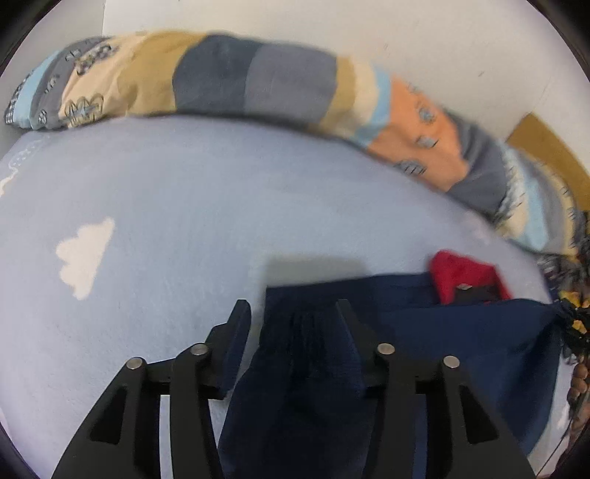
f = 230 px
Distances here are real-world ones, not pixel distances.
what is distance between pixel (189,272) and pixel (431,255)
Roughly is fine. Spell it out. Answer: two hundred sixty-one millimetres
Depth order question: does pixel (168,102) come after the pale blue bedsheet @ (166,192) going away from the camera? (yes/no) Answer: yes
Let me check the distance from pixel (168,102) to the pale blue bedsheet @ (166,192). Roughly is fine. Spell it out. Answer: one hundred seventy-one millimetres
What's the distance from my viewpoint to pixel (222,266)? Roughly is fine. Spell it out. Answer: one hundred seventy millimetres
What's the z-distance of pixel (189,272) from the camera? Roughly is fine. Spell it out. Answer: one hundred sixty millimetres
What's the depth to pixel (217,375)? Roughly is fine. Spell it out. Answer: sixty-five millimetres
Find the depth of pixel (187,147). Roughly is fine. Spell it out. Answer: two hundred thirty-eight millimetres
